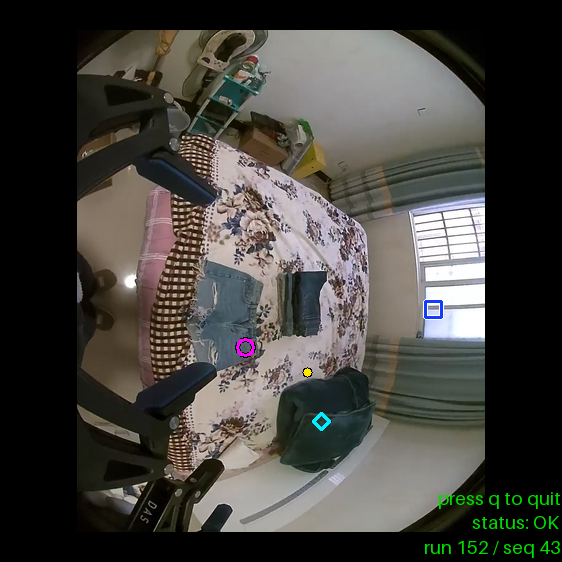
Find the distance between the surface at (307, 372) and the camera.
The camera is 109.1 centimeters from the surface at (307, 372).
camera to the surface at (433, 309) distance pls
Somewhere near 137.7 centimeters.
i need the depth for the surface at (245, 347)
Estimated at 82.5 centimeters.
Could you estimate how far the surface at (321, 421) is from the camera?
About 77.9 centimeters.
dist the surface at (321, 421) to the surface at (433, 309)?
Estimated: 153.5 centimeters.
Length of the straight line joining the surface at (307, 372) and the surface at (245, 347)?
Somewhere around 50.8 centimeters.
